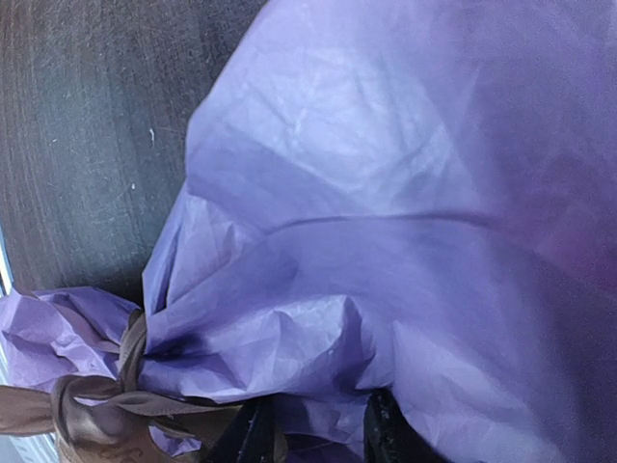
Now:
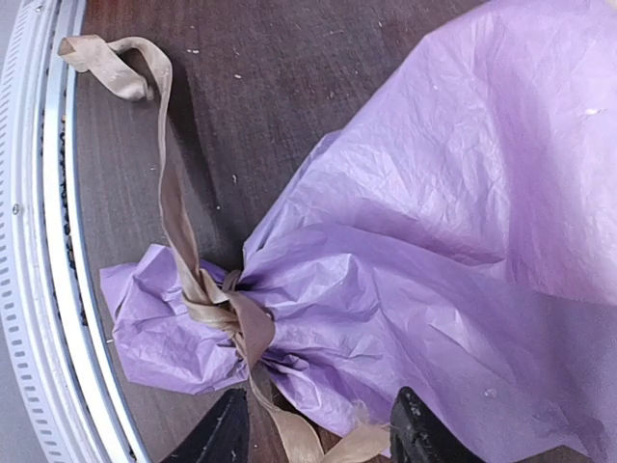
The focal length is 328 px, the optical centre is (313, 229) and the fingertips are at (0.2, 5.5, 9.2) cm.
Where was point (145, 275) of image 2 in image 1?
[17, 327]
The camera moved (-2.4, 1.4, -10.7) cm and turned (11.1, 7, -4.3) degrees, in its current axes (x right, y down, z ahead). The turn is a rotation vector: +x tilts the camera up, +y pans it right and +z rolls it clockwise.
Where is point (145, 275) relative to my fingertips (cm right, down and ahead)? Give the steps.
In image 1: (17, 327)
Lens distortion: too large to triangulate
Depth ≈ 17.0 cm
Right of the camera ≈ -9.7 cm
Down from the camera ≈ 2.6 cm
Offset = (right, down, depth) - fingertips = (-9.7, 2.6, 17.0) - (0.2, 5.5, 9.2) = (-9.9, -2.9, 7.8) cm
Is that point where the fingertips would close? no
